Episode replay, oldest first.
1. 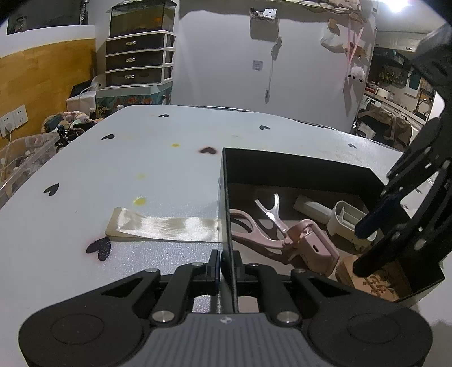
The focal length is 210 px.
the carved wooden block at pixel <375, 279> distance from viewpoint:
0.156m
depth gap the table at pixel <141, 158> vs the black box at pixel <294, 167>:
0.080m
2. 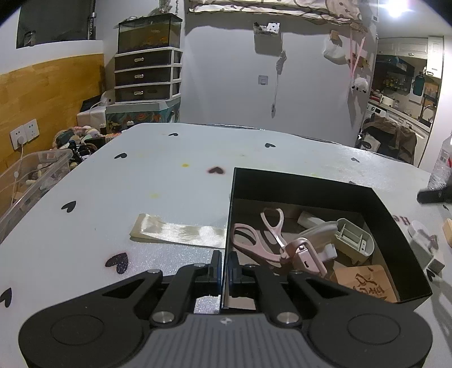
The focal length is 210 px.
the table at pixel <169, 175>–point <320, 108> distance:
1.088m
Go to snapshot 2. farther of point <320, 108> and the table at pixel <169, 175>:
point <320, 108>
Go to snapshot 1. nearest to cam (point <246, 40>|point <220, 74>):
point <246, 40>
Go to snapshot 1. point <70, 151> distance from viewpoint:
0.321m
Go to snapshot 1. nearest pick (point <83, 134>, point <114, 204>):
point <114, 204>
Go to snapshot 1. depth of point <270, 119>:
0.525m
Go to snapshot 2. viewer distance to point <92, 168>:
0.366m
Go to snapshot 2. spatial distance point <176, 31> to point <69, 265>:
1.166m
